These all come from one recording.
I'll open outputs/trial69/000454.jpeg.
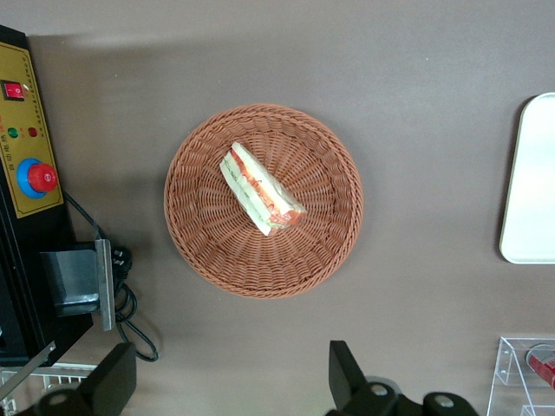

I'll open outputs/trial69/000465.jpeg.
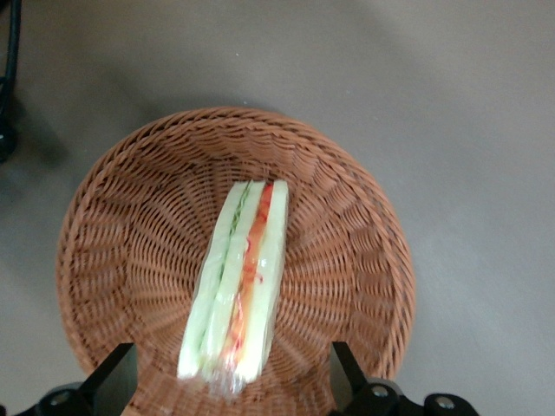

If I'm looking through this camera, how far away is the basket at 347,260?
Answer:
About 29.0 centimeters
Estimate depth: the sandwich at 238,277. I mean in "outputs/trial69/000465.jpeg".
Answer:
About 21.8 centimeters
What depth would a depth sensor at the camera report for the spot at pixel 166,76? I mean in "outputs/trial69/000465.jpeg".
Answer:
About 30.5 centimeters
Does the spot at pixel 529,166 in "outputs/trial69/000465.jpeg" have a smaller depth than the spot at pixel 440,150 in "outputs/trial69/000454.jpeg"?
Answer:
Yep
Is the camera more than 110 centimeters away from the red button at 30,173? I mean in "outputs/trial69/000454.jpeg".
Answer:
Nope
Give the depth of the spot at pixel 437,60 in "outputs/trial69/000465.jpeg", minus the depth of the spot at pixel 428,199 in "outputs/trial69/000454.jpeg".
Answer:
-25.4 centimeters
